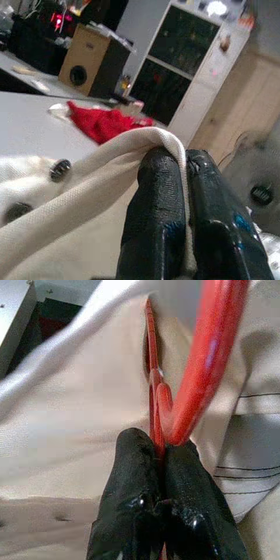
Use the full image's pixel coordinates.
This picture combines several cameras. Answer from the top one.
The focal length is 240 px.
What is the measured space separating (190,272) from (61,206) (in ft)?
0.205

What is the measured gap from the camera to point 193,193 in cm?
6.6

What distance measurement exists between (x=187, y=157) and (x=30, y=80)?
105.7 cm

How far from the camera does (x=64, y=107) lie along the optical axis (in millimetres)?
831

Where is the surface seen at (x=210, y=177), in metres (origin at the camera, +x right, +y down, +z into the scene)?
(0.021, 0.011, 0.068)

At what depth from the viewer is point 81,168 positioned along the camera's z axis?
0.114 meters

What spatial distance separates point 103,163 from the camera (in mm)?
110

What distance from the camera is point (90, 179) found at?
105 mm

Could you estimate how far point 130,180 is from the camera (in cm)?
10.4

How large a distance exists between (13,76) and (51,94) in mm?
161

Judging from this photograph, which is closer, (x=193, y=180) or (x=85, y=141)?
(x=193, y=180)

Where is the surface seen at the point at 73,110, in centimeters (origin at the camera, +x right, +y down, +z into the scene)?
(-21.9, -9.8, 81.7)

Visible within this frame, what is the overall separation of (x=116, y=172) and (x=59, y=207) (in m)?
0.027

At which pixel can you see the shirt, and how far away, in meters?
(86,176), 0.109 meters

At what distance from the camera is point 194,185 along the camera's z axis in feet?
0.222

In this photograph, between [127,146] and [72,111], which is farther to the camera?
[72,111]

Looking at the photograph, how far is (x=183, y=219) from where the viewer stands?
60mm

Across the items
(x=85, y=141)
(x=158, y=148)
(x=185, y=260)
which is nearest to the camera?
(x=185, y=260)
